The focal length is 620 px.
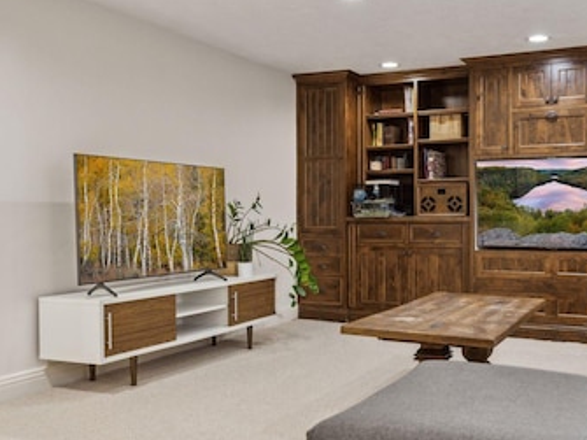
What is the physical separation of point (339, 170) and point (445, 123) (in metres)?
1.13

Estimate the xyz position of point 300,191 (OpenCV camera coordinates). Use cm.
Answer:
(9, -28, 628)

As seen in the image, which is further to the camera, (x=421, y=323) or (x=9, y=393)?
(x=9, y=393)

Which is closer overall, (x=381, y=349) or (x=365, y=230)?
(x=381, y=349)

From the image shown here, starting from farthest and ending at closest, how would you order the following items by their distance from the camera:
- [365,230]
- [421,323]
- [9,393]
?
[365,230] → [9,393] → [421,323]

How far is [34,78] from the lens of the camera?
13.0ft

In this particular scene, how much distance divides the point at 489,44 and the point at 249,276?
2668 millimetres

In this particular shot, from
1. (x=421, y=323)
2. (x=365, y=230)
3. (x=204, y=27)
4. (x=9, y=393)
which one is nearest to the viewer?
(x=421, y=323)

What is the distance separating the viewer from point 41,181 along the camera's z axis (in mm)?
4000

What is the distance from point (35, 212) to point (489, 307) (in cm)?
275

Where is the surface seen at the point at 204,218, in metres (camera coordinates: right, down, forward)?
(-0.64, -0.02, 4.75)

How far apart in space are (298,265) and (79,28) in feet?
7.64

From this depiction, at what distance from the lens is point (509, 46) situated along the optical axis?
489 centimetres

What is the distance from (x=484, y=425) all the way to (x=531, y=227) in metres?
3.81

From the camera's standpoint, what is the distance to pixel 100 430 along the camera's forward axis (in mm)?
3216

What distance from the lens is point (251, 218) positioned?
18.6 ft

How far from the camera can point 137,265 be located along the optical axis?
427 centimetres

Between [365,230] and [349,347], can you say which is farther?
[365,230]

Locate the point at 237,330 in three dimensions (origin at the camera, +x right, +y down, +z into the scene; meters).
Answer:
(-0.43, 0.89, 5.20)

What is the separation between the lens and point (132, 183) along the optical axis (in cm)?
423

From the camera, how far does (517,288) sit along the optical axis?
16.7 feet

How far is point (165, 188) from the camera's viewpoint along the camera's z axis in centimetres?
444

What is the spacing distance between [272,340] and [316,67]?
256 centimetres
